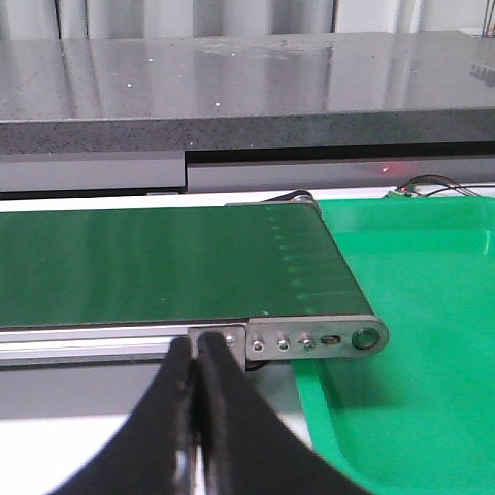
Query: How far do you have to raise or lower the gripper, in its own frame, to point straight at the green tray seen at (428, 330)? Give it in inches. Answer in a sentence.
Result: Go 5.0 inches down.
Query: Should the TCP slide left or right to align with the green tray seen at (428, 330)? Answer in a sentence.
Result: It's right for the green tray seen at (428, 330).
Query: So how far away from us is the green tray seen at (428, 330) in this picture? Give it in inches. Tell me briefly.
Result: Approximately 14.9 inches.
